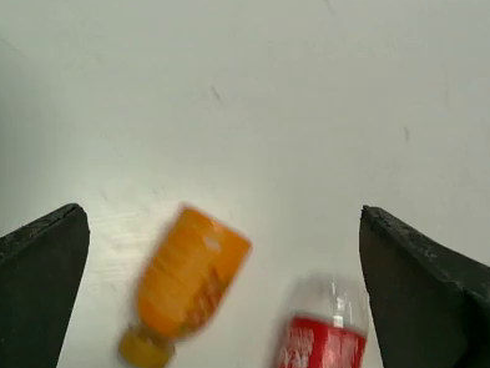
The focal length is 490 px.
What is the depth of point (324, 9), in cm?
54.4
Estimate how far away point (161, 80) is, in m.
0.462
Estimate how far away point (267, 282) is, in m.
0.432
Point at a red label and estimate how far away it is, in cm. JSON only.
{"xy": [321, 353], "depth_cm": 36.7}
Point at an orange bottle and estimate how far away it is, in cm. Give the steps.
Location: (196, 262)
Endpoints: (136, 365), (219, 222)
Apparent size = sqrt((219 - 136)^2 + (365 - 222)^2) = 165 px
Physical size ≈ 11.9 cm
Depth = focal length * physical size / apparent size = 490 * 11.9 / 165 = 35.3 cm
